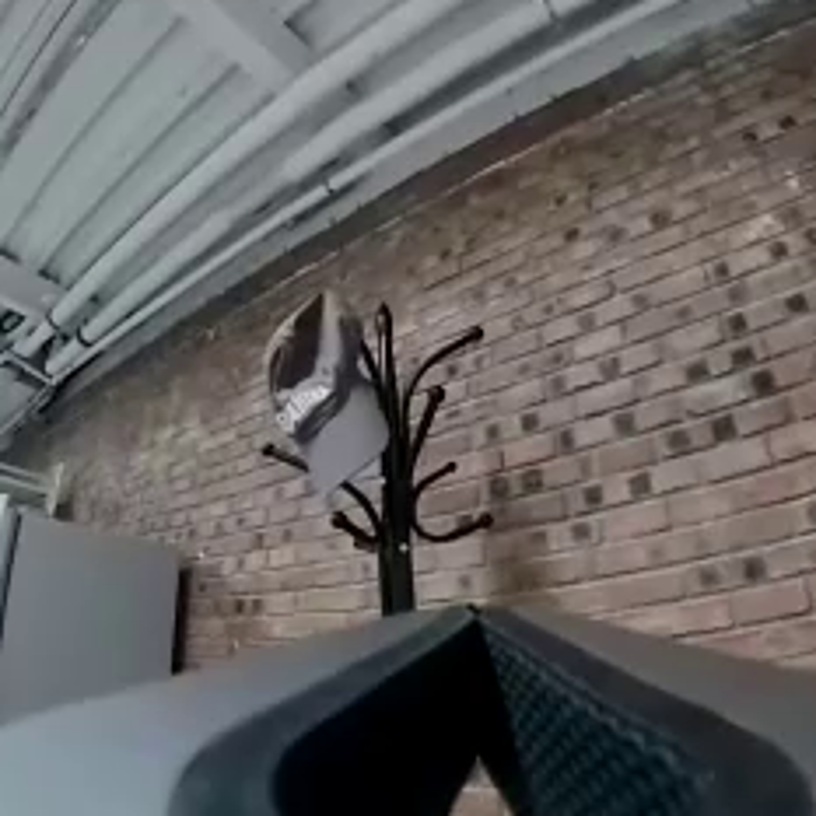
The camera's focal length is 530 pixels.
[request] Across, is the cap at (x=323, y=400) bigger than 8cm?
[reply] Yep
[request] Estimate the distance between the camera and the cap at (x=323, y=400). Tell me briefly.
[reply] 63.5cm.
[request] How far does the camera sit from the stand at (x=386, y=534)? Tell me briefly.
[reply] 73.0cm from the camera.
